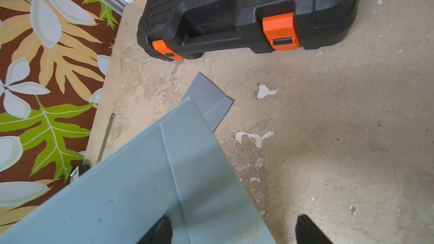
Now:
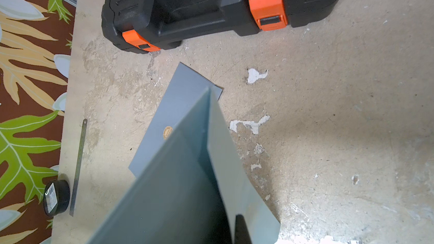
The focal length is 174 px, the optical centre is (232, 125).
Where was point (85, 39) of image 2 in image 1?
[124, 44]
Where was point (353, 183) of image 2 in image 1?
[351, 213]
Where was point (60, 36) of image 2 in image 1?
[105, 40]
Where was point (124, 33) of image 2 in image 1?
[154, 42]
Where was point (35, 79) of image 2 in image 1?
[79, 74]
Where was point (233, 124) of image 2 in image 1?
[238, 135]
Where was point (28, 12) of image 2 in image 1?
[83, 18]
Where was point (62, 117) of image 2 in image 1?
[95, 109]
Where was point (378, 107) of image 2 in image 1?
[385, 137]
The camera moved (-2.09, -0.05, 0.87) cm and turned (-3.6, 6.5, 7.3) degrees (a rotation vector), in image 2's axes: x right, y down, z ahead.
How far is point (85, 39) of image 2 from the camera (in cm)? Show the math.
In image 1: (124, 44)
Lens distortion: small, but non-square pixels can throw off triangulation
Depth by eye ≈ 47.8 cm
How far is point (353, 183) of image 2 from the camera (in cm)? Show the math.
In image 1: (351, 213)
Lens distortion: small, but non-square pixels can throw off triangulation
Depth by eye ≈ 18.7 cm
